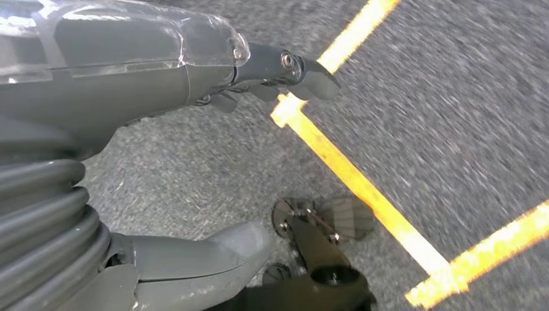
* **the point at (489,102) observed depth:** 0.466 metres
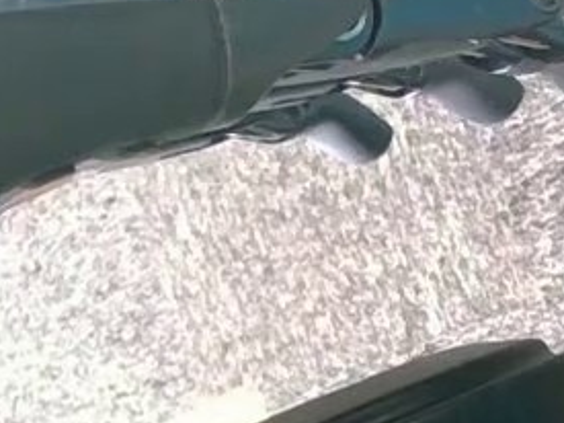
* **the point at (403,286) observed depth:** 0.698 metres
